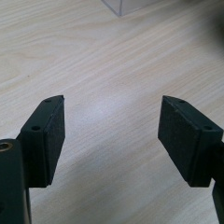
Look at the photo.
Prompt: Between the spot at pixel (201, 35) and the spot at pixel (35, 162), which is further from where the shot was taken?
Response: The spot at pixel (201, 35)

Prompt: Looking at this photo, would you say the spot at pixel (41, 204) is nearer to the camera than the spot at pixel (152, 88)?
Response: Yes

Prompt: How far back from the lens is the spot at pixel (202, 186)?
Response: 8.1 centimetres

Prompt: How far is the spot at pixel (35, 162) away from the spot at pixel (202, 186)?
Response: 6.4 centimetres

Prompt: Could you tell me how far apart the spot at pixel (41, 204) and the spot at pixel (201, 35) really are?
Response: 18.9 centimetres

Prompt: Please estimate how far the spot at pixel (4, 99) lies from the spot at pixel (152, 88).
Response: 10.9 centimetres

